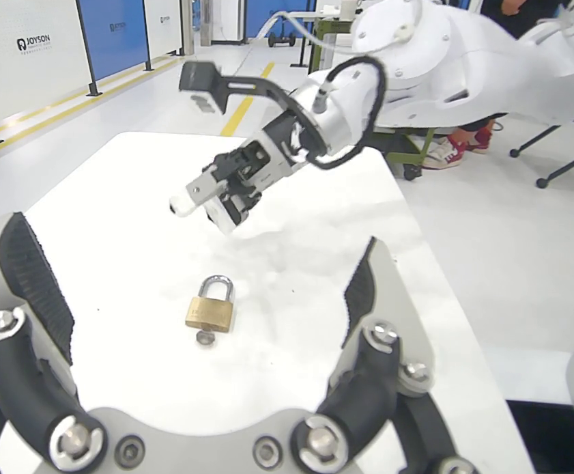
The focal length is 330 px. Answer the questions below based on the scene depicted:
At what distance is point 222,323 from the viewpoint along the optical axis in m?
0.318

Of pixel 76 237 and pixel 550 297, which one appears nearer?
pixel 76 237

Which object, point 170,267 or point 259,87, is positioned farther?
point 170,267

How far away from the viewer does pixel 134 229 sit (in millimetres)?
429

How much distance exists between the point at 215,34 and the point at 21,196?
447.3cm

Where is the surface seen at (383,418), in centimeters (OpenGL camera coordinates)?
(2.0, -3.9, -7.7)

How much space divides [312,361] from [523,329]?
1.266m

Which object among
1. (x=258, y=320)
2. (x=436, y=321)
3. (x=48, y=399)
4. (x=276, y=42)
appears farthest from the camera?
(x=276, y=42)

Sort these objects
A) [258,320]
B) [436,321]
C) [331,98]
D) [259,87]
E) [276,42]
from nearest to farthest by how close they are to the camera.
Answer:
1. [331,98]
2. [259,87]
3. [258,320]
4. [436,321]
5. [276,42]

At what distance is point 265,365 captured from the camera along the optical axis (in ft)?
0.993

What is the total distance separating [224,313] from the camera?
0.328m

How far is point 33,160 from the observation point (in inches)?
71.20

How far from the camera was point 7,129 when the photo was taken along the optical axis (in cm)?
213.8

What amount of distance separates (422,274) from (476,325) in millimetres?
993

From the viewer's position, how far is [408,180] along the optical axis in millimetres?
2143

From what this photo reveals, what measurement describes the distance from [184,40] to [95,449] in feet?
18.407

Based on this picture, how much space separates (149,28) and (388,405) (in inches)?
195.00

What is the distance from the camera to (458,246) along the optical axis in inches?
64.36

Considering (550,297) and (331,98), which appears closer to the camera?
(331,98)

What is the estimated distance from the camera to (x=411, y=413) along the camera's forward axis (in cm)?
8.6

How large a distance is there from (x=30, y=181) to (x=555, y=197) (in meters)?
3.055

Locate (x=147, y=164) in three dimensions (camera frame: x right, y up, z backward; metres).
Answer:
(-0.264, 0.139, -0.587)

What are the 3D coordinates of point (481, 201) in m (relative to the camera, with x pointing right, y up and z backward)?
(1.042, 0.197, -2.006)
